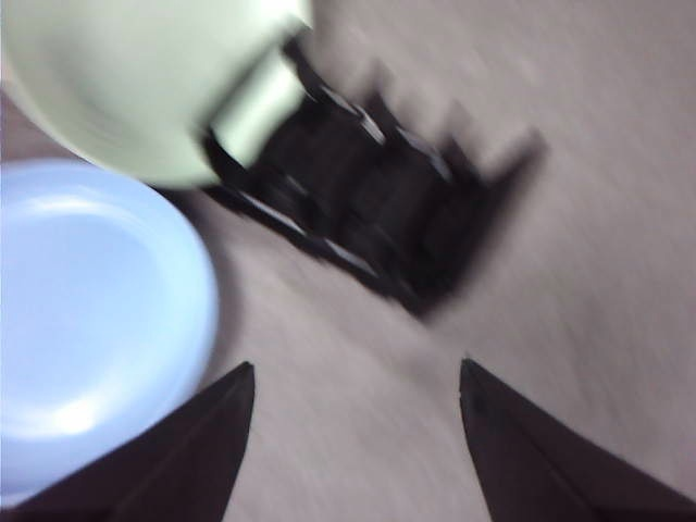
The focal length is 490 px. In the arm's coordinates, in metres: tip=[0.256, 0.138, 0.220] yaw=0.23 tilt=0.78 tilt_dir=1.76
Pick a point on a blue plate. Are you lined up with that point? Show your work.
Blue plate: pixel (88, 315)
Going straight down, the gripper lands at: (341, 432)
Error right in the picture ~ -0.158 m
Error up in the picture ~ 0.065 m
Picture right, in the arm's axes = (cos(yaw), sin(yaw)) = (cos(0.23), sin(0.23)) = (0.974, 0.228)
Picture up, in the arm's axes = (-sin(yaw), cos(yaw)) = (-0.228, 0.974)
Move = error right * picture right + error up * picture up = -0.158 * (0.974, 0.228) + 0.065 * (-0.228, 0.974) = (-0.169, 0.027) m
Goal = tip + move = (0.256, 0.138) + (-0.169, 0.027) = (0.087, 0.165) m
Length of the move = sqrt((-0.169)**2 + 0.027**2) = 0.171 m
Lined up (within 0.02 m)? 0.171 >= 0.02, so no
